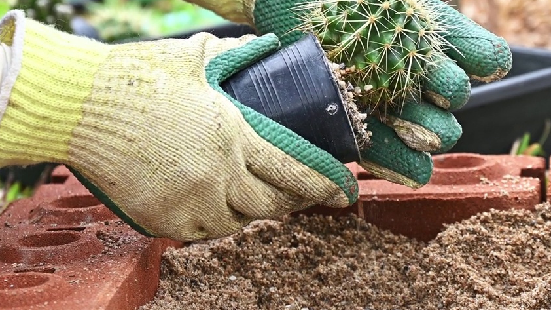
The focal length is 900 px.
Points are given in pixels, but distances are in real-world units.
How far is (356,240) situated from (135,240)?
44 centimetres

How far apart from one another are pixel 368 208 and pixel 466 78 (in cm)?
42

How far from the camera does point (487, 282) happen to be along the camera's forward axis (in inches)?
62.8

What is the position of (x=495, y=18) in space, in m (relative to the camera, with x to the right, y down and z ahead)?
(0.81, -0.50, 3.23)

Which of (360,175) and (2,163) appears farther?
(360,175)

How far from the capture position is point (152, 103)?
1.39m

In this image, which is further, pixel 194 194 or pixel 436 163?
pixel 436 163

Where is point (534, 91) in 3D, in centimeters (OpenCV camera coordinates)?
(71, -17, 243)

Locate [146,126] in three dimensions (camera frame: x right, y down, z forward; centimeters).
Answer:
(-20, -4, 139)

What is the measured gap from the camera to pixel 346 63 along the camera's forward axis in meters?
1.51

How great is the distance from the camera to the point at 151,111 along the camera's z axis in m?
1.39

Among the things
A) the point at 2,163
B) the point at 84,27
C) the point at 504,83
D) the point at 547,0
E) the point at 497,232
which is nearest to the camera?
the point at 2,163

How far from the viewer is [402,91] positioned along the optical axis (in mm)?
1466

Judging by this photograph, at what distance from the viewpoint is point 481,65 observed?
58.5 inches

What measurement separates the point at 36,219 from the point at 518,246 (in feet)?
2.99

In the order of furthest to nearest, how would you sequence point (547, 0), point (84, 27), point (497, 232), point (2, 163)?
point (547, 0)
point (84, 27)
point (497, 232)
point (2, 163)

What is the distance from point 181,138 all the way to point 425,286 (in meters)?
0.55

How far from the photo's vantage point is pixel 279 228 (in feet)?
5.84

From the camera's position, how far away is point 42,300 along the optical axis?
1340 mm

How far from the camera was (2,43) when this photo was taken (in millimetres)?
1431

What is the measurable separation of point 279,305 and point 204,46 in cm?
49

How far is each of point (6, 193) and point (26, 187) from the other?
0.09m

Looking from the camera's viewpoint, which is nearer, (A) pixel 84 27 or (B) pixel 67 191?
(B) pixel 67 191
